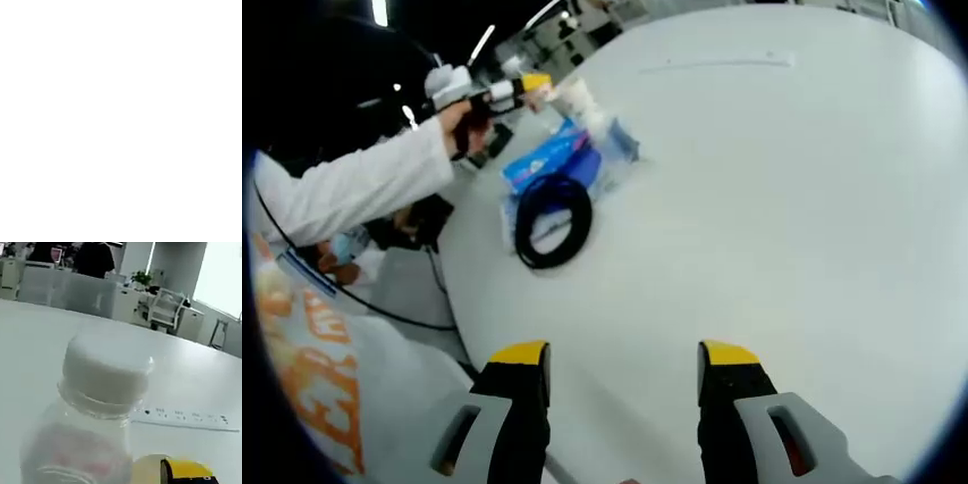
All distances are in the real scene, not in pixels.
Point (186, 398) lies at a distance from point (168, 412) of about 9 cm.
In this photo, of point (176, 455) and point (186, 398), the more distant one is point (186, 398).
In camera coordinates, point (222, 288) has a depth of 334 cm.
